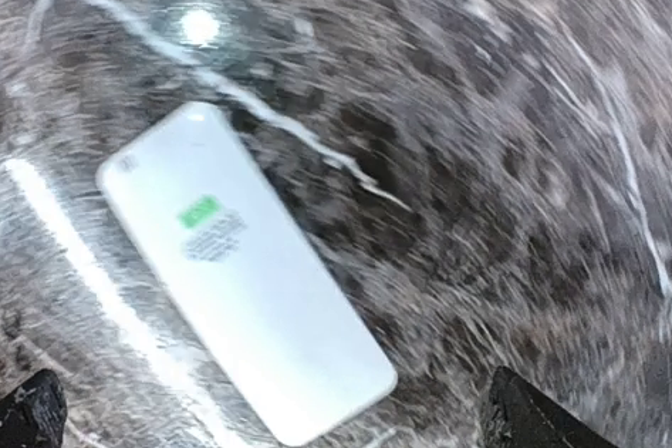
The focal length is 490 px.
The remote control is roughly 55 mm across.
In camera coordinates, the dark marble table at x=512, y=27 has a depth of 203 mm.
